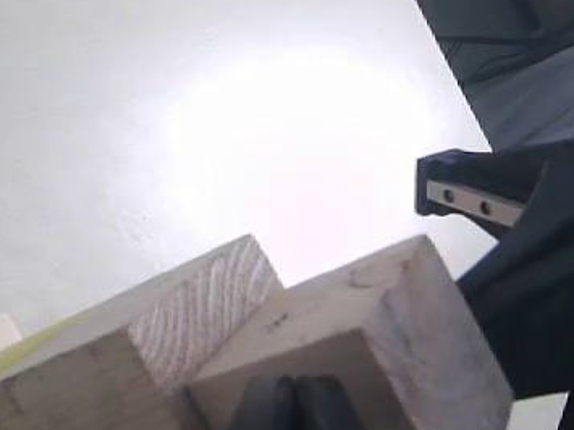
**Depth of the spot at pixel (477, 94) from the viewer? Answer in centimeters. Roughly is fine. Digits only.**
267

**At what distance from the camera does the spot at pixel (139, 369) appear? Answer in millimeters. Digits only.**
139

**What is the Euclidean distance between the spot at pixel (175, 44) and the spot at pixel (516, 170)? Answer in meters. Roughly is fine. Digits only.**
0.31

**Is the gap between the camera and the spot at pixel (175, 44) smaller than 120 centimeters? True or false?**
True.

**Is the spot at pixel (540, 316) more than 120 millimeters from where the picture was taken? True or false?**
True.

